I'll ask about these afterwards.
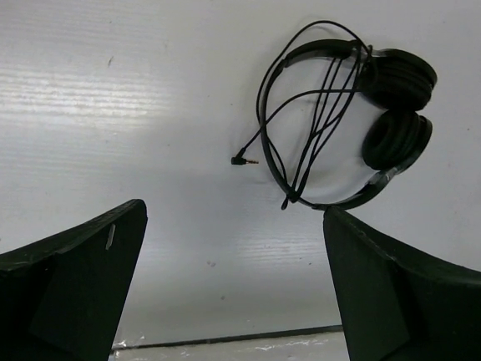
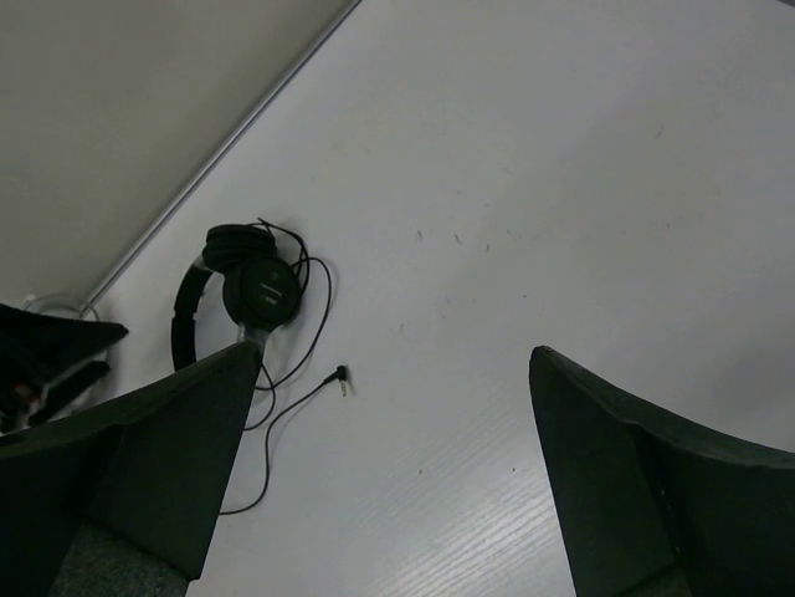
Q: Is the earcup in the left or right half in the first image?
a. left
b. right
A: b. right
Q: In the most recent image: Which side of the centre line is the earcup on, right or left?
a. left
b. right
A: a. left
